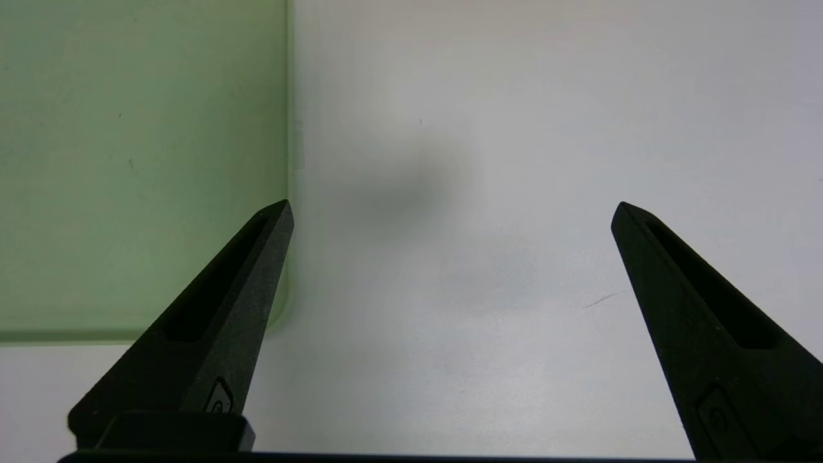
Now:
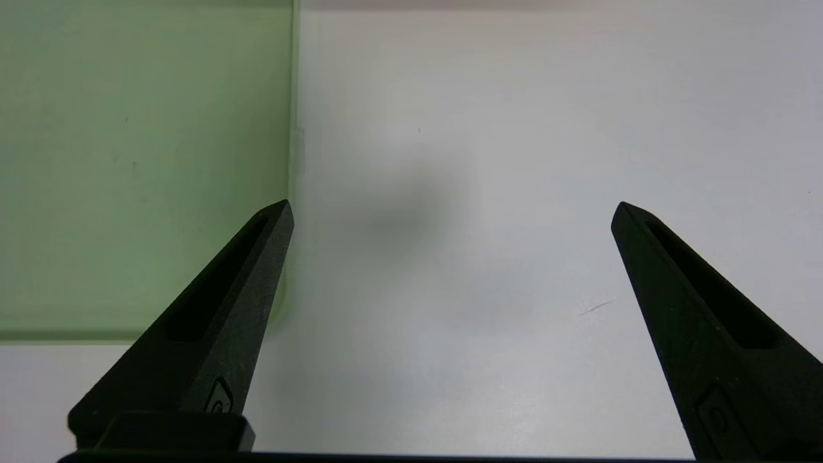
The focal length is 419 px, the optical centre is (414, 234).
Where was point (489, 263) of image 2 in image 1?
[492, 257]
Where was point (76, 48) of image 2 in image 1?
[64, 40]
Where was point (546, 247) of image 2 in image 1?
[550, 240]
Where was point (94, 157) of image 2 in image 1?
[89, 154]
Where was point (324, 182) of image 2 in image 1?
[323, 176]
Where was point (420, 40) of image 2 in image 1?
[420, 27]
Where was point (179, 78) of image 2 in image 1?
[172, 70]
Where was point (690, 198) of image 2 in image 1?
[697, 188]
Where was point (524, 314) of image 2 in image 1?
[528, 308]
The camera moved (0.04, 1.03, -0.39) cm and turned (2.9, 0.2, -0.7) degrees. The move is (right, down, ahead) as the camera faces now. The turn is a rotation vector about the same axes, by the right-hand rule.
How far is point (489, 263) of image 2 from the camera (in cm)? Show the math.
In image 1: (492, 257)
Lens distortion: small
With the camera's turn undone = (492, 257) rotated by (-2.9, -0.2, 0.7) degrees = (490, 279)
Parallax in y = 279 − 263 = 16 px
Pixels from centre = 279 − 234 = 45 px
Depth = (focal length × move down − pixels from centre × move ahead) ÷ parallax = (419 × 1.03 − 45 × (-0.39)) ÷ 16 = (431.57 − (-17.55)) ÷ 16 = 449.12 ÷ 16 = 28.1 cm
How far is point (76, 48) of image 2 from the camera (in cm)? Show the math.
In image 1: (64, 40)
Lens distortion: small
With the camera's turn undone = (64, 40) rotated by (-2.9, -0.2, 0.7) degrees = (71, 61)
Parallax in y = 61 − 48 = 13 px
Pixels from centre = 61 − 234 = -173 px
Depth = (focal length × move down − pixels from centre × move ahead) ÷ parallax = (419 × 1.03 − (-173) × (-0.39)) ÷ 13 = (431.57 − 67.47) ÷ 13 = 364.1 ÷ 13 = 28.0 cm
